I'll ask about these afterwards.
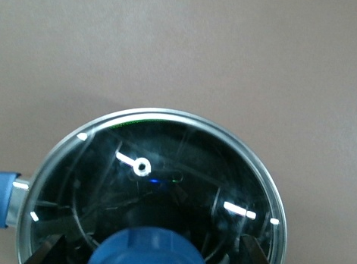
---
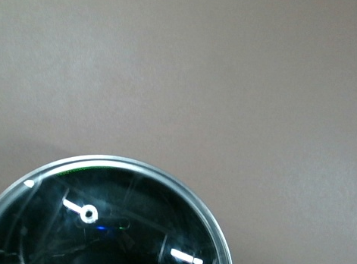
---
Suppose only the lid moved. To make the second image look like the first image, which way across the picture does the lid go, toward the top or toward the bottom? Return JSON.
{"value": "toward the top"}
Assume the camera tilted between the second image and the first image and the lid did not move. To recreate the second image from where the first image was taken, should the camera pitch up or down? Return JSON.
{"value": "up"}
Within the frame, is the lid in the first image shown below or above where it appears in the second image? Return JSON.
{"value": "above"}
